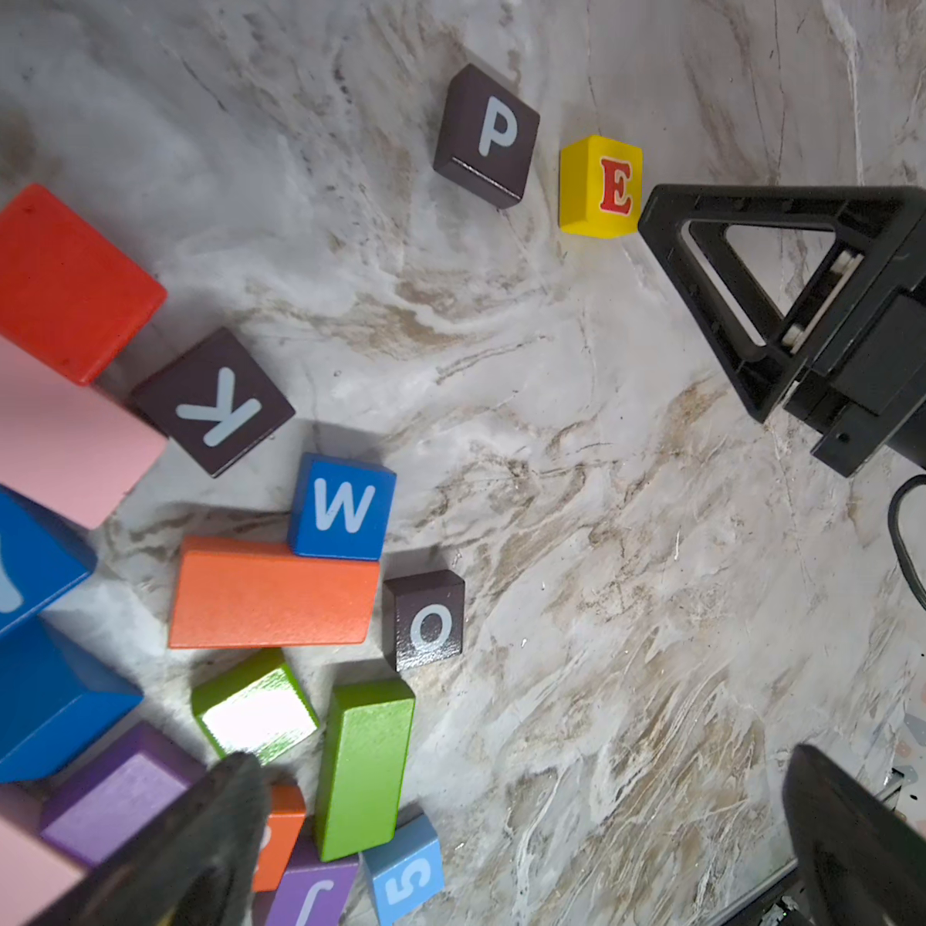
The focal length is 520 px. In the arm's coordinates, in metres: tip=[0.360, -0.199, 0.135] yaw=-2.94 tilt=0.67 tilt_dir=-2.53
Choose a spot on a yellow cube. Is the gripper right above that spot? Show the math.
Yellow cube: pixel (598, 162)
Spot straight below the gripper: (345, 580)
Error right in the image: about 0.103 m
Error up in the image: about 0.137 m
Image right, in the arm's axes = (cos(yaw), sin(yaw)) = (cos(-2.94), sin(-2.94)) = (-0.980, -0.200)
Image up, in the arm's axes = (-sin(yaw), cos(yaw)) = (0.200, -0.980)
Move = error right * image right + error up * image up = 0.103 * (-0.980, -0.200) + 0.137 * (0.200, -0.980) = (-0.074, -0.155) m
New position = tip + move = (0.360, -0.199) + (-0.074, -0.155) = (0.286, -0.354) m
Length of the move = sqrt((-0.074)^2 + (-0.155)^2) = 0.172 m
Lined up (within 0.02 m)? 0.172 >= 0.02, so no
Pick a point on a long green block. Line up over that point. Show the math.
Long green block: pixel (366, 741)
Spot straight below the gripper: (345, 580)
Error right in the image: about 0.004 m
Error up in the image: about -0.062 m
Image right, in the arm's axes = (cos(yaw), sin(yaw)) = (cos(-2.94), sin(-2.94)) = (-0.980, -0.200)
Image up, in the arm's axes = (-sin(yaw), cos(yaw)) = (0.200, -0.980)
Move = error right * image right + error up * image up = 0.004 * (-0.980, -0.200) + (-0.062) * (0.200, -0.980) = (-0.016, 0.060) m
New position = tip + move = (0.360, -0.199) + (-0.016, 0.060) = (0.344, -0.139) m
Length of the move = sqrt((-0.016)^2 + 0.060^2) = 0.062 m
Already lined up (within 0.02 m)? 0.062 >= 0.02, so no
